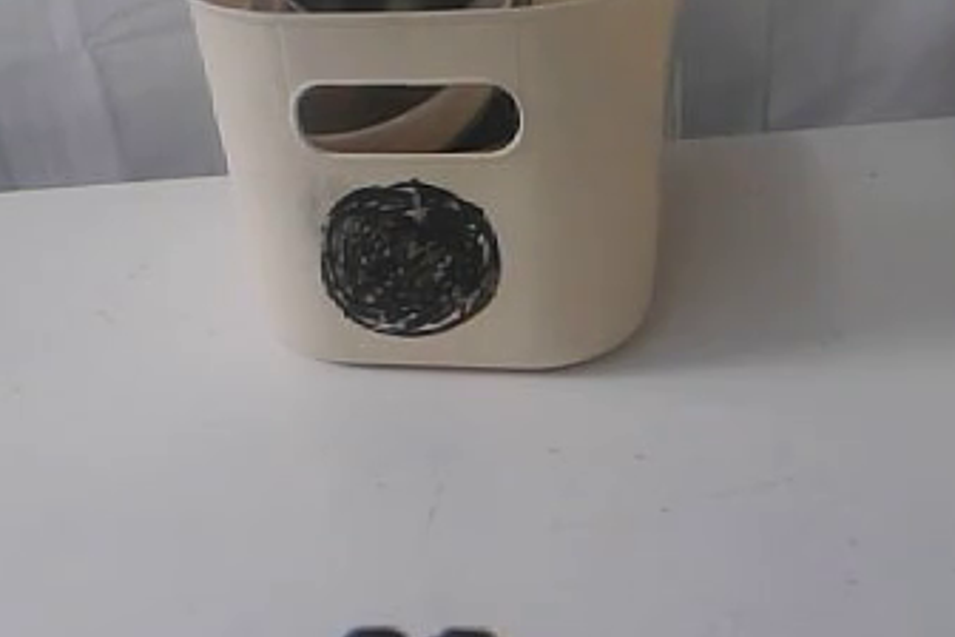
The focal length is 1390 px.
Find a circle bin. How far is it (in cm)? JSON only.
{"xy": [504, 257], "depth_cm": 49.2}
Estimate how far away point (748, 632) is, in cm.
39.3
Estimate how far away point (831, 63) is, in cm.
76.5
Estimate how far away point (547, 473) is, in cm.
46.9
